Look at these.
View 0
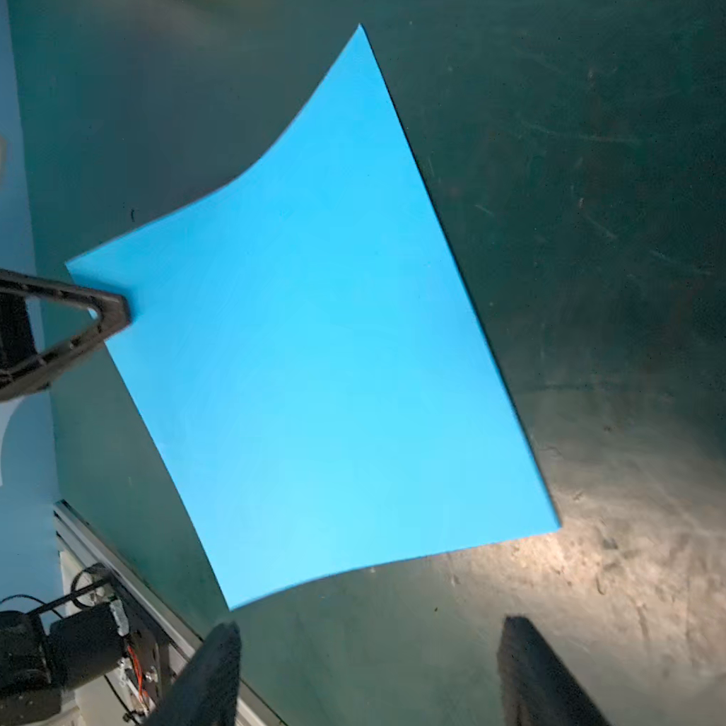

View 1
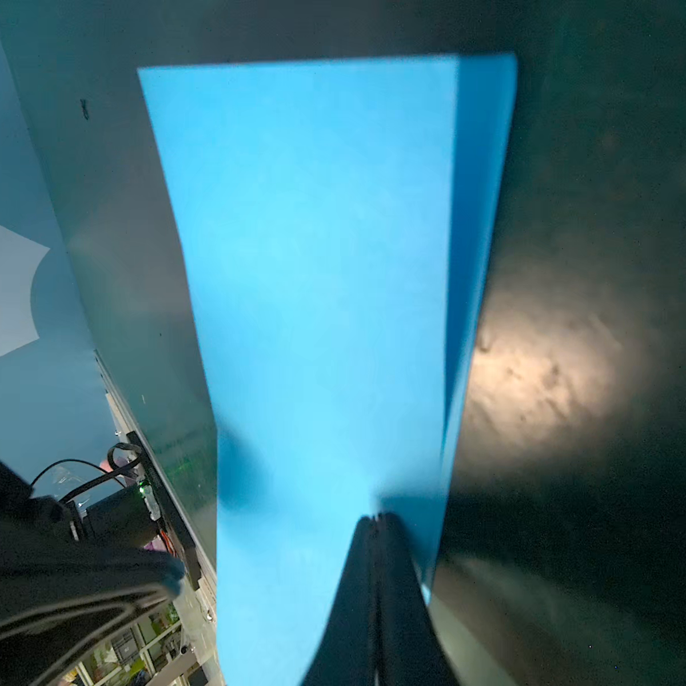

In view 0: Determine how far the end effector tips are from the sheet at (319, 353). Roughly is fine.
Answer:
Estimated at 0.15 m.
